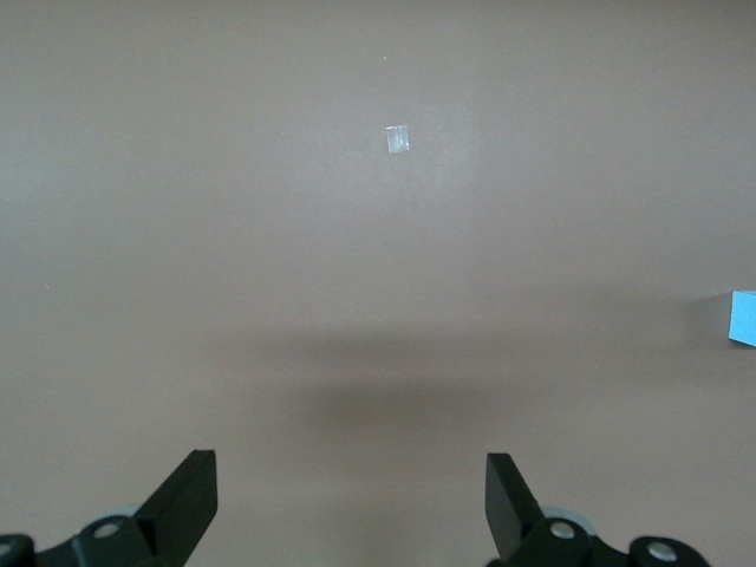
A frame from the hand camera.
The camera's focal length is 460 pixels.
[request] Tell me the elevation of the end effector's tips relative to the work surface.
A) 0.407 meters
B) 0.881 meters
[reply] A)
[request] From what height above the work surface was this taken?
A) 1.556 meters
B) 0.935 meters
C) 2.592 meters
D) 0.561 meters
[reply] D)
